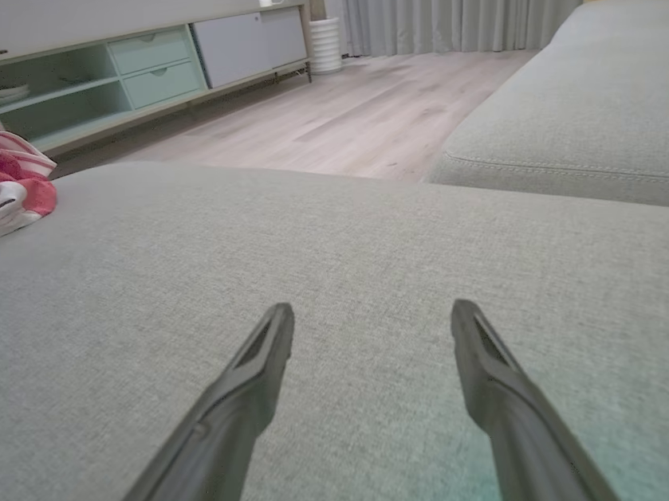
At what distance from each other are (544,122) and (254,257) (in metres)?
0.386

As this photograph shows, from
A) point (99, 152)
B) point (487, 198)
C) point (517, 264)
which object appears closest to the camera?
point (517, 264)

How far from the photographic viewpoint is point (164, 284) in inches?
8.56

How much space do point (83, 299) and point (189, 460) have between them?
0.191m

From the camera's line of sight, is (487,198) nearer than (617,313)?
No

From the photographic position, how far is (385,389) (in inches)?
5.13

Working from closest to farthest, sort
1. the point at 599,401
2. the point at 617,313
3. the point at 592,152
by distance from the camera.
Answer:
the point at 599,401 → the point at 617,313 → the point at 592,152

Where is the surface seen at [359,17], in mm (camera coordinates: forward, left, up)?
(3596, -224, 2039)

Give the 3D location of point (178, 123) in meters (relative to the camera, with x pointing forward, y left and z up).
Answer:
(2.456, 0.915, 0.741)

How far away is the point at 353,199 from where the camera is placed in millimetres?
287

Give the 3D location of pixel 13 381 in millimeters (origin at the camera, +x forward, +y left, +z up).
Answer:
(174, 139, -57)

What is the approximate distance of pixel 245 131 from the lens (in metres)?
2.060

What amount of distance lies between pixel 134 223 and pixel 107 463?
0.683ft

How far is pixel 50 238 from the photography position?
1.014 ft

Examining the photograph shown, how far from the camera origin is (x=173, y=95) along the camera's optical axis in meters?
2.129

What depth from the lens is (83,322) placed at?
20.0 cm

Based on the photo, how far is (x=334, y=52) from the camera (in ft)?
10.264

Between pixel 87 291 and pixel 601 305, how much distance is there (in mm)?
255

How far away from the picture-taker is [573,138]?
405 millimetres

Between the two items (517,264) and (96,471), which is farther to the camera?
(517,264)

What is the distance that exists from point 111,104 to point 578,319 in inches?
90.93

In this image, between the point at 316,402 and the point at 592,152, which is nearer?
the point at 316,402

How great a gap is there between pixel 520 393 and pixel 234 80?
261.1 centimetres
